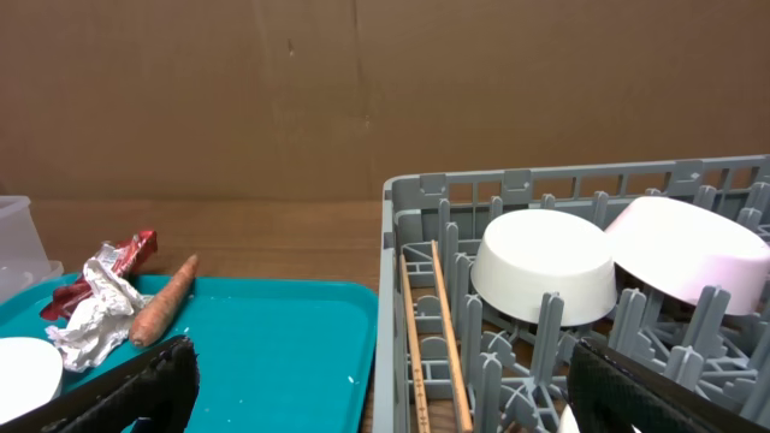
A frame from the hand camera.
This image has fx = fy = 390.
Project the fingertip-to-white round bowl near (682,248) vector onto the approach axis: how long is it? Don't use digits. eighteen centimetres
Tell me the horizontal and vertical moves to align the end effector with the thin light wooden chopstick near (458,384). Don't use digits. five centimetres right, then fourteen centimetres down
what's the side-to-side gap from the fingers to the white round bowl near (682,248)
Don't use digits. twenty-two centimetres right
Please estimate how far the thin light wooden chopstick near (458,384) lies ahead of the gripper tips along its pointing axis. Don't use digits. twelve centimetres
